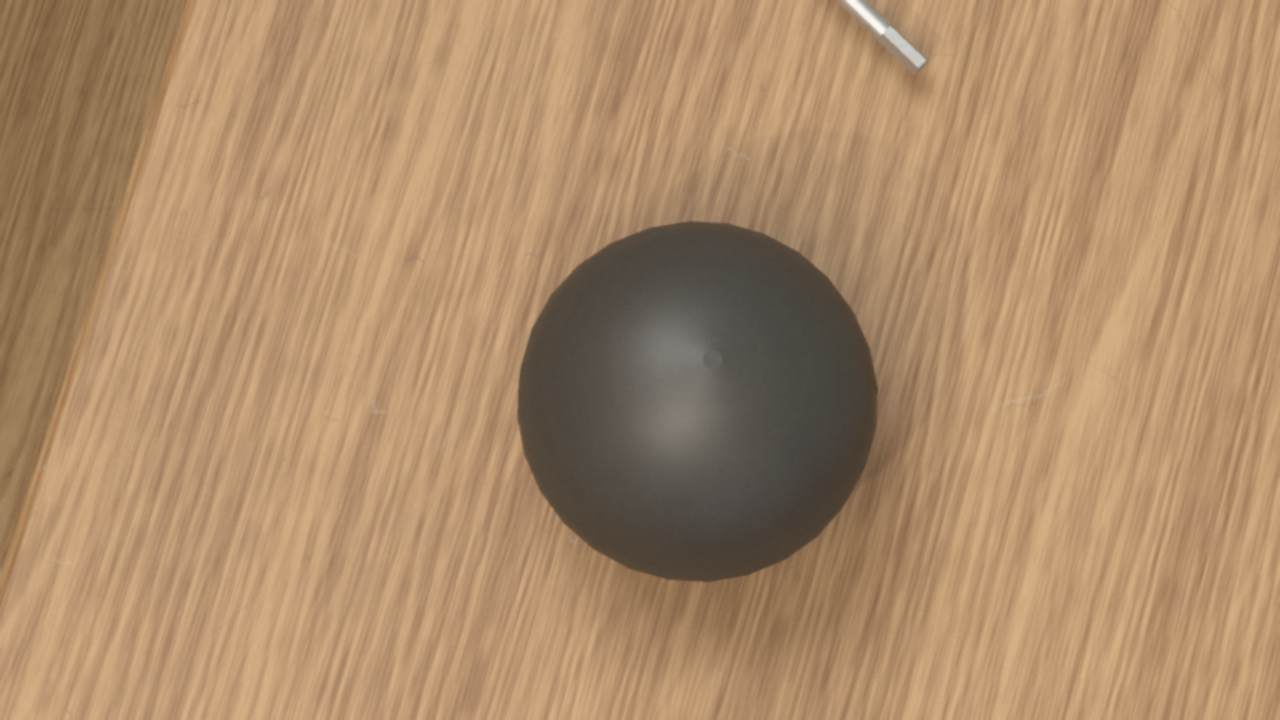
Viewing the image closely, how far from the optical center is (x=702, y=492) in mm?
751

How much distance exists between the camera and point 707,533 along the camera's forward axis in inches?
29.79

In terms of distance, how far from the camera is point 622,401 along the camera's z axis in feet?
2.46

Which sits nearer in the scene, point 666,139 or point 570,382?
point 570,382

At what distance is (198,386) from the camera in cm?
80.9

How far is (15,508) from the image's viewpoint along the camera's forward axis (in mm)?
1510

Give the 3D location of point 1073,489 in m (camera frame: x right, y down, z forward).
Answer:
(0.084, 0.025, 0.816)

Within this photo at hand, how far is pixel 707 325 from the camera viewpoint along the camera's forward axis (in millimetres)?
750

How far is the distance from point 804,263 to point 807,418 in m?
0.03

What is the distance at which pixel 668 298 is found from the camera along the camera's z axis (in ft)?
2.47

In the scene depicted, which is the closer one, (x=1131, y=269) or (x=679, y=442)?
(x=679, y=442)

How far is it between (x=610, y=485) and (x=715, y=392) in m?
0.03

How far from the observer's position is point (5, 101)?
1544mm

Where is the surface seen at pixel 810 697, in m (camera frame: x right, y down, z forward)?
(0.032, 0.064, 0.803)

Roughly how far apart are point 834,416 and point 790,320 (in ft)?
0.06

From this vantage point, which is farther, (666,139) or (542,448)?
(666,139)

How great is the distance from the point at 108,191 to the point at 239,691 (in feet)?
2.50

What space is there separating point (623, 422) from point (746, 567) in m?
0.04

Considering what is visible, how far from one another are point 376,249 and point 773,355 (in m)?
0.10

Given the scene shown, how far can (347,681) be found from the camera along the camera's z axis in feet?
2.62

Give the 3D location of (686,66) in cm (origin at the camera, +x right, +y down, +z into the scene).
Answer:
(0.9, -5.8, 83.0)
